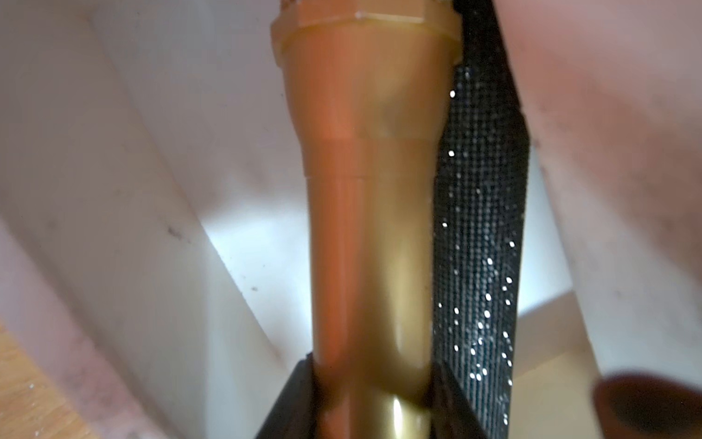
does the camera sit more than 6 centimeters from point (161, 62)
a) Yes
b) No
a) Yes
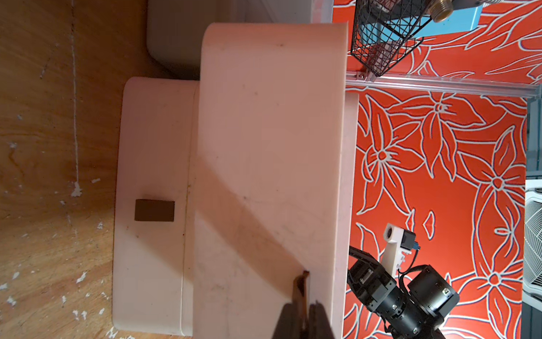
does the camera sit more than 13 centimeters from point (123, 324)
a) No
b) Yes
b) Yes
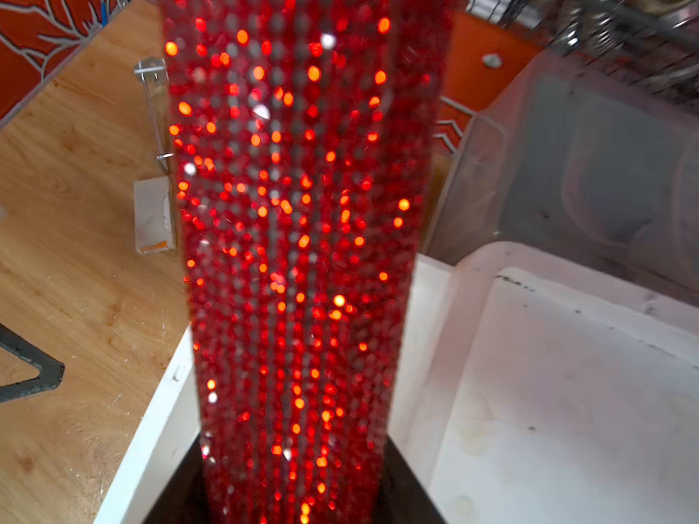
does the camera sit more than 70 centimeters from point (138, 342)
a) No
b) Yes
a) No
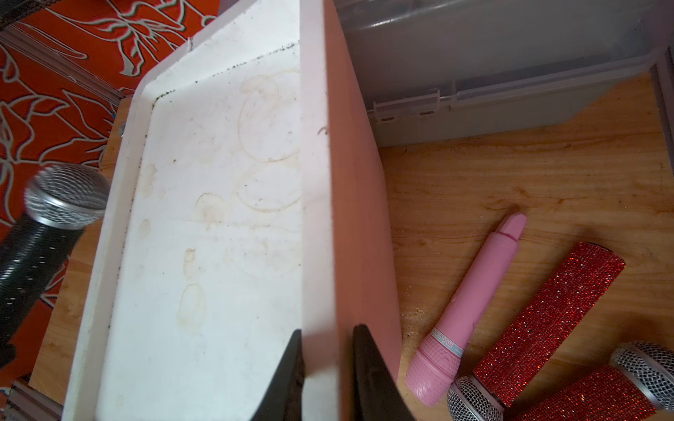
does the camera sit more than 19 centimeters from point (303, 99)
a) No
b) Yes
a) No
